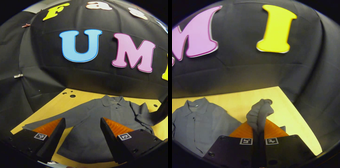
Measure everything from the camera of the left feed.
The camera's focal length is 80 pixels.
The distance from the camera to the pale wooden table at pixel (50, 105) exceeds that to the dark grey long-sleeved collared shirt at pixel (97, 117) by 0.089 m.
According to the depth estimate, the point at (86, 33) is 0.434 m from the camera.
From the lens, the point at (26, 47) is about 0.488 m away.
